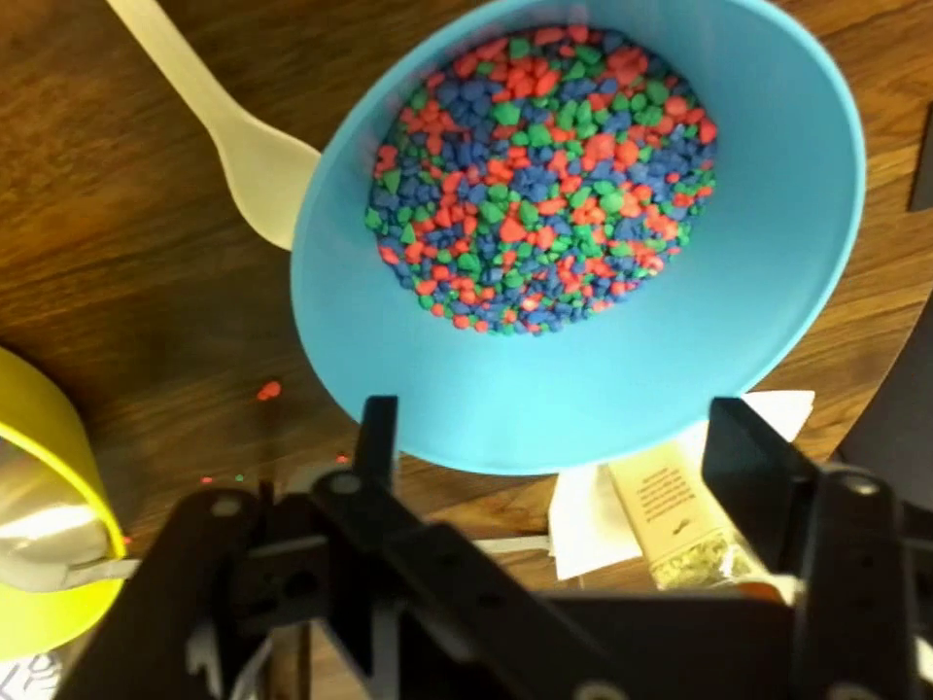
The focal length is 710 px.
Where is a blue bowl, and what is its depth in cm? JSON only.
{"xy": [540, 399], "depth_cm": 28.7}
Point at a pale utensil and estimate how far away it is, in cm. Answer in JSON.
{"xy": [269, 175], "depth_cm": 24.7}
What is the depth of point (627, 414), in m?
0.28
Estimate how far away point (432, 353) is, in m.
0.28
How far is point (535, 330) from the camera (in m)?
0.30
